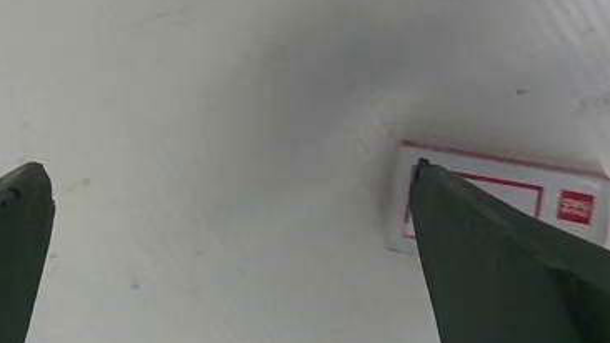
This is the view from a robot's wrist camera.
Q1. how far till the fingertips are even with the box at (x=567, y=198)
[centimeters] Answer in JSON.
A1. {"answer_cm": 2.8}

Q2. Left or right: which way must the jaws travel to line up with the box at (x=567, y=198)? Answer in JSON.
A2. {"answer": "right"}

